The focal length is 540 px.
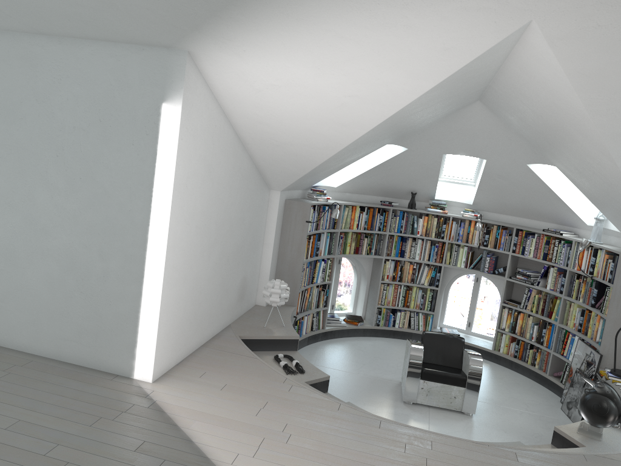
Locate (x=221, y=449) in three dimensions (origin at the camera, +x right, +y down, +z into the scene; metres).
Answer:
(-0.58, 1.52, 3.51)

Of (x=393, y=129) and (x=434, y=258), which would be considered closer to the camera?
(x=393, y=129)

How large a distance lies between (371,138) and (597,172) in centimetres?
211

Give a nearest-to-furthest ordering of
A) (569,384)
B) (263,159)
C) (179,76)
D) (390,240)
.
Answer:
(179,76) < (263,159) < (569,384) < (390,240)

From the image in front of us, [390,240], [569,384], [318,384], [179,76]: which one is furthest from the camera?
[390,240]

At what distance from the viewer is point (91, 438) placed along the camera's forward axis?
3430mm

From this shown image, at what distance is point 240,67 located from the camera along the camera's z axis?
4.08 m

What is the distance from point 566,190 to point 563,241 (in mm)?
719

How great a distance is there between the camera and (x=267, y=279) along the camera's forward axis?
6781mm

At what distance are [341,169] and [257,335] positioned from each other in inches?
118

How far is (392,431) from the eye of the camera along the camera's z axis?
406 cm

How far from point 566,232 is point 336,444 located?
5.06m

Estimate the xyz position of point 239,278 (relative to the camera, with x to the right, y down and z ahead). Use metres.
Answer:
(-0.80, 0.70, 6.05)

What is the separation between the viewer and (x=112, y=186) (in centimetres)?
424

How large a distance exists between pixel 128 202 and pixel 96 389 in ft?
4.71

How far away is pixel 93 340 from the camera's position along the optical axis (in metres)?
4.39

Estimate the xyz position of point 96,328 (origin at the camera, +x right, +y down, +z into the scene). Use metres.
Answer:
(-1.74, 0.91, 4.37)

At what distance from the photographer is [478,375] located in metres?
6.03

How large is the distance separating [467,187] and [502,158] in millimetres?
1335

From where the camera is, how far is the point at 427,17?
3.11m

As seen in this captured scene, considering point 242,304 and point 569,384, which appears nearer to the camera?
point 242,304

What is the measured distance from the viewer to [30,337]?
4520 mm
